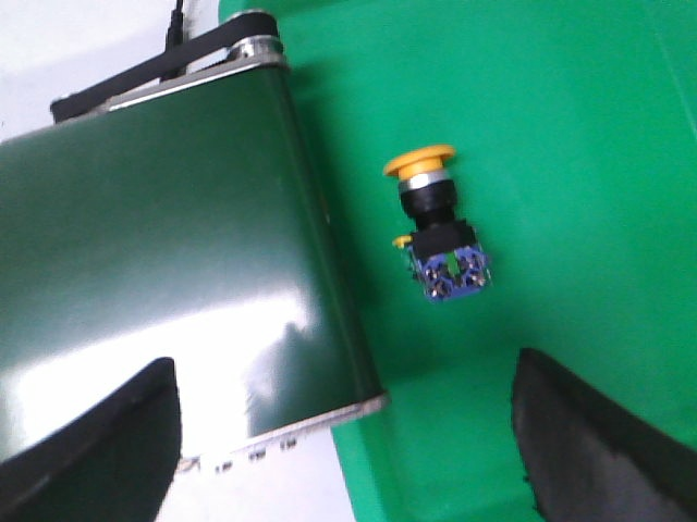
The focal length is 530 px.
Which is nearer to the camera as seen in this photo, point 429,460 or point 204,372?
point 204,372

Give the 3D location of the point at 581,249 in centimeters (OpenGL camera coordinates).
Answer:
(13.2, -0.1, -30.2)

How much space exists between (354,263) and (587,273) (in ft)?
0.42

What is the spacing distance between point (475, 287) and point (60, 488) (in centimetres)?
22.9

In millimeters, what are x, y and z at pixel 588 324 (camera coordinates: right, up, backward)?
(134, -42, -296)

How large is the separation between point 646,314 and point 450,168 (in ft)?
0.44

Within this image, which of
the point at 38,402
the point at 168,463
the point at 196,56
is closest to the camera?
the point at 168,463

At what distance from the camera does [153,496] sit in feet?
0.32

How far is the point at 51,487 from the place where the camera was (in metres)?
0.07

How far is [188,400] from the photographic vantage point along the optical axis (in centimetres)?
22.5

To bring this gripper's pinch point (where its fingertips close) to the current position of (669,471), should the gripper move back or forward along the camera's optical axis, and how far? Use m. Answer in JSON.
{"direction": "back", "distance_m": 0.047}

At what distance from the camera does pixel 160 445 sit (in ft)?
0.33

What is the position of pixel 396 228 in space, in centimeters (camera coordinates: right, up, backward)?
(2.9, 1.1, -30.4)

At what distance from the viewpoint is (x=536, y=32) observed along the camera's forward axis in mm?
319

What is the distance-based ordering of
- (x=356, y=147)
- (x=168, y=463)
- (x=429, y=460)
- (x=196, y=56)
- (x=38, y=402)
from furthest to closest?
(x=356, y=147) → (x=429, y=460) → (x=196, y=56) → (x=38, y=402) → (x=168, y=463)

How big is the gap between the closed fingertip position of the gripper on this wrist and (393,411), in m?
0.18

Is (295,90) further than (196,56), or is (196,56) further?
(295,90)

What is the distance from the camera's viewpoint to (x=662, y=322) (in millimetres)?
296

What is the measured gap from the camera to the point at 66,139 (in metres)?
0.24

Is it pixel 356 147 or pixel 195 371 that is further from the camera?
pixel 356 147

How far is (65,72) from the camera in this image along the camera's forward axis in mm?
316

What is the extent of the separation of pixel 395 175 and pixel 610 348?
150mm

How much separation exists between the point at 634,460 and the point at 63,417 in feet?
0.72

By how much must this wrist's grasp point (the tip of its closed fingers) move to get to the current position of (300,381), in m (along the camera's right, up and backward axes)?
(-0.022, -0.024, -0.109)

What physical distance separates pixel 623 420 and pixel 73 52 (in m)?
0.34

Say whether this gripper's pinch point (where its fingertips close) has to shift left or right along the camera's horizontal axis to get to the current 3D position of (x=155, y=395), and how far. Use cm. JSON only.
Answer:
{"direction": "left", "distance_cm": 3.7}

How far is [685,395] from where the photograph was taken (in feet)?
0.95
